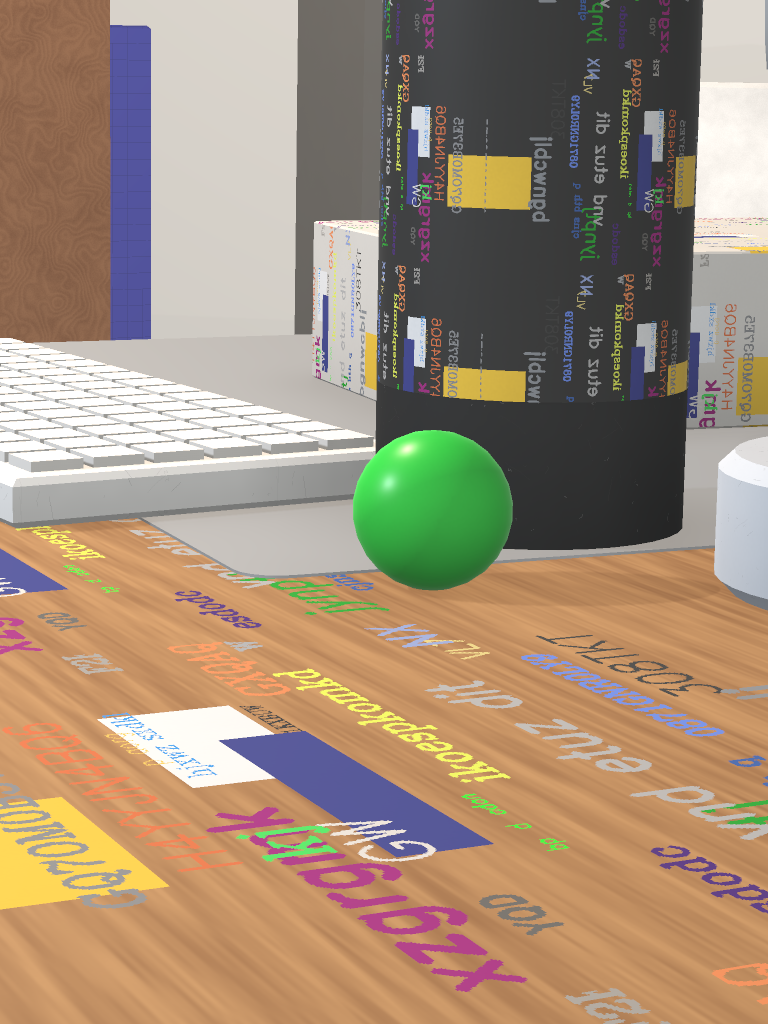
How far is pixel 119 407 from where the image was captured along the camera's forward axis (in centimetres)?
81.7

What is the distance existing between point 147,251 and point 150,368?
2.455 metres

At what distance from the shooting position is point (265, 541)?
689 millimetres

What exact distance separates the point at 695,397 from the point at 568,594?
0.286 metres

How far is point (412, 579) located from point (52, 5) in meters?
2.305

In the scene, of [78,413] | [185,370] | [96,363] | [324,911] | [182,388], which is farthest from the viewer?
[185,370]

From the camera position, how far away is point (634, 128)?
2.199 feet

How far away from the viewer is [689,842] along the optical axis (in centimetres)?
43.6

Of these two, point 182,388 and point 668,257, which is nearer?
point 668,257

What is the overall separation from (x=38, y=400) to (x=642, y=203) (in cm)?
24.3

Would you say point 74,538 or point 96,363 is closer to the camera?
point 74,538

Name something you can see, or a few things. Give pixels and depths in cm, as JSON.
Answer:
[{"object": "ball", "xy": [432, 510], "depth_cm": 61.3}]

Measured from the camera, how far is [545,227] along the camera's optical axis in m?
0.668

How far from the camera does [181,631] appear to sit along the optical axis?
1.922 ft

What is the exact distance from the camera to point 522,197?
667 mm

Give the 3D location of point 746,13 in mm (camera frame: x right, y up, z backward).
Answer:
(585, 804, -4104)

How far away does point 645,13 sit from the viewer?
0.666m

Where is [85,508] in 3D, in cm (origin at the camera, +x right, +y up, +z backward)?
(-8.3, 0.1, -70.9)
